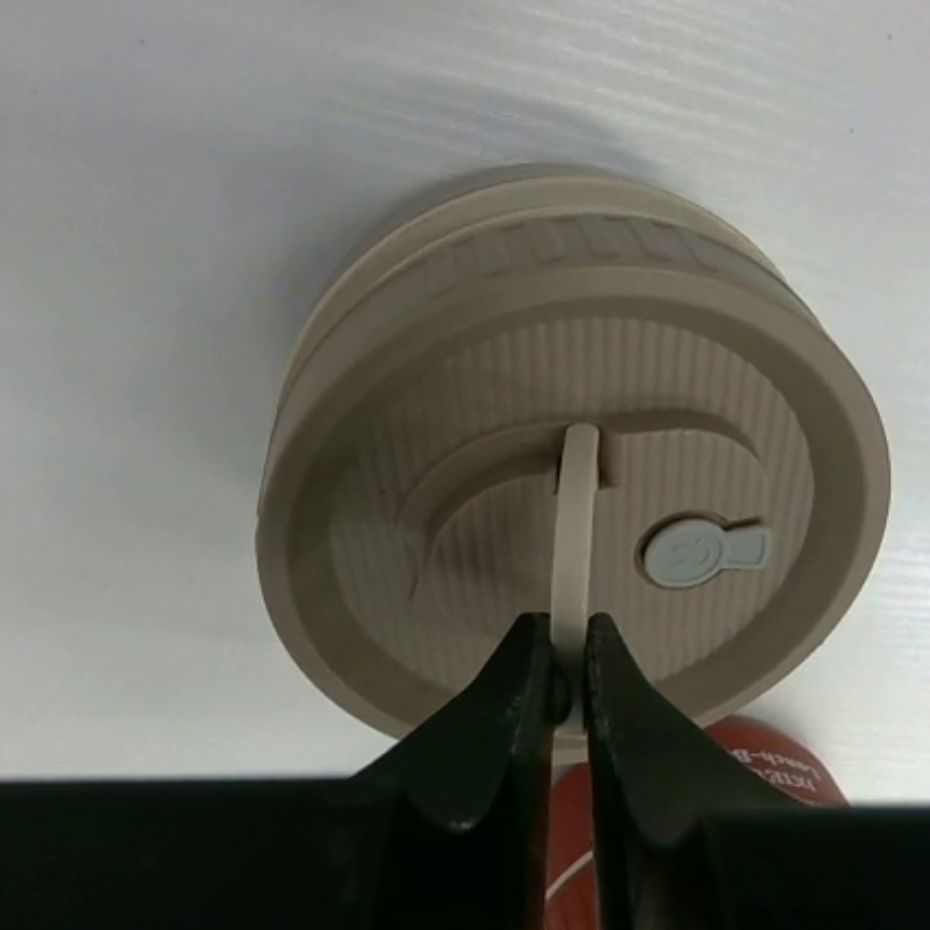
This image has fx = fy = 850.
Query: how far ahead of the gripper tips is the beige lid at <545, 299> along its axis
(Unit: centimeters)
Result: Around 1.9 cm forward.
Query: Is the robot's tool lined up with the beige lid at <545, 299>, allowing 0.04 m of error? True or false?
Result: False.
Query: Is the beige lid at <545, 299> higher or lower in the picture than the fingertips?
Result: In the picture, the beige lid at <545, 299> appears higher than the fingertips.
